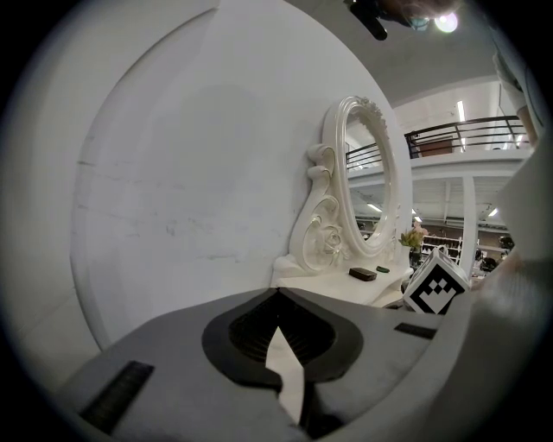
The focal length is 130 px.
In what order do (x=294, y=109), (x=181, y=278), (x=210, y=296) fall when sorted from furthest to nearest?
(x=294, y=109)
(x=210, y=296)
(x=181, y=278)

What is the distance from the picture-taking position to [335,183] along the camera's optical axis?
307mm

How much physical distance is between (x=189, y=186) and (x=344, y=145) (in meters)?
0.391

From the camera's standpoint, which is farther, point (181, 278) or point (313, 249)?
point (313, 249)

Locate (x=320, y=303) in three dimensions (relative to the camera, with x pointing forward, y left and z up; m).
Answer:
(0.073, -0.029, -0.053)

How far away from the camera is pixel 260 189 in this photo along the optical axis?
0.890 feet

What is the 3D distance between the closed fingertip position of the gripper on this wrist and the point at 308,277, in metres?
0.212

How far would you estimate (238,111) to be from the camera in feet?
0.771

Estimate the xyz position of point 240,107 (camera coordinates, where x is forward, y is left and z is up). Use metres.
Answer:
(0.235, 0.082, 0.259)

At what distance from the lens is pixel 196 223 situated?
0.721ft

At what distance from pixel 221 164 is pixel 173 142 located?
10.6cm

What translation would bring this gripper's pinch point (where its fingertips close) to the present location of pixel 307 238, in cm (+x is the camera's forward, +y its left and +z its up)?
(17.5, -6.0, 1.3)

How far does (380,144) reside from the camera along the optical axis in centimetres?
52.6

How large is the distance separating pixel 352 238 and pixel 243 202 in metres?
0.318

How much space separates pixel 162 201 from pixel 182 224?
0.187ft

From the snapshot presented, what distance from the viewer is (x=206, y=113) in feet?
0.676

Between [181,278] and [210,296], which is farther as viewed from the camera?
[210,296]

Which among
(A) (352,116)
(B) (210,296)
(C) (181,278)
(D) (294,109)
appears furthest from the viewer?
(A) (352,116)

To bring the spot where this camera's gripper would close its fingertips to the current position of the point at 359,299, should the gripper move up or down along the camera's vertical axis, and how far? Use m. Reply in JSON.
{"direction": "down", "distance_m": 0.097}

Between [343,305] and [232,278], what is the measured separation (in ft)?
0.785

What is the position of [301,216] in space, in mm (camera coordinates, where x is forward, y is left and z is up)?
(299, -59, 11)

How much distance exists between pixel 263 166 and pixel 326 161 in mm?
158

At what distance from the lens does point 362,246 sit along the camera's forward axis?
375mm

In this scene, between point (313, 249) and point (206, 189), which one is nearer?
point (206, 189)

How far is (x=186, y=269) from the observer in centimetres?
21.2

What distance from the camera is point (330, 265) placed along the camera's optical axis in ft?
1.063

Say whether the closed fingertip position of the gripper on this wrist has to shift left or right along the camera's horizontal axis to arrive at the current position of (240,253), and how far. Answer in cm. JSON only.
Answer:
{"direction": "left", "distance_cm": 8.2}
